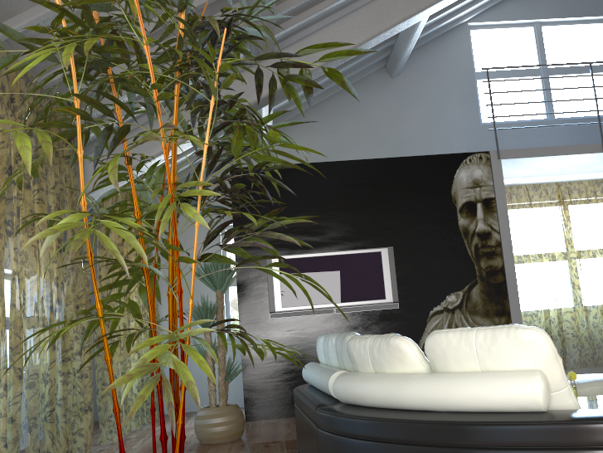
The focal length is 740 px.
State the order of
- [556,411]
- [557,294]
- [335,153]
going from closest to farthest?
[556,411] → [335,153] → [557,294]

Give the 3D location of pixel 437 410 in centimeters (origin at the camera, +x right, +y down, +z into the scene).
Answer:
(45, 61, 247)

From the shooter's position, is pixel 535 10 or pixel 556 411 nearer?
pixel 556 411

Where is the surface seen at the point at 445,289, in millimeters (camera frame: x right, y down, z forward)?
(1518, 657, 7735)

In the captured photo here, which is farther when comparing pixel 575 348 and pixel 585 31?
pixel 575 348

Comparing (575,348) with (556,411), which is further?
(575,348)

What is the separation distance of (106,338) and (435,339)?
3.72ft

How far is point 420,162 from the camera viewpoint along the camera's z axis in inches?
312

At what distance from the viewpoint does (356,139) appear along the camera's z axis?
9.66 metres

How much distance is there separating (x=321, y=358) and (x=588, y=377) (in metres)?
1.98

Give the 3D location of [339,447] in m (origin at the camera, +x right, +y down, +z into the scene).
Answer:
(0.14, 0.82, 2.78)

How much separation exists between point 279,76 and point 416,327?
19.6ft

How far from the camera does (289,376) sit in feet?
24.7

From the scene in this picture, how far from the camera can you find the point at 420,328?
7.66 meters

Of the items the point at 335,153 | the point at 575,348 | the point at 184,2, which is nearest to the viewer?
the point at 184,2

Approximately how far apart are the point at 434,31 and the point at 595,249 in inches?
261

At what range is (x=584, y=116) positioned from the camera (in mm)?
9966

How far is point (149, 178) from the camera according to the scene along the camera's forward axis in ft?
7.75

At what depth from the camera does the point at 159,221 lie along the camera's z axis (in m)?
2.23

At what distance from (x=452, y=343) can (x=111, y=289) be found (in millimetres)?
1124

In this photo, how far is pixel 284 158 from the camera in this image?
9.58 m

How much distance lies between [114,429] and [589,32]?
39.6 ft

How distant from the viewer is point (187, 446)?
603cm
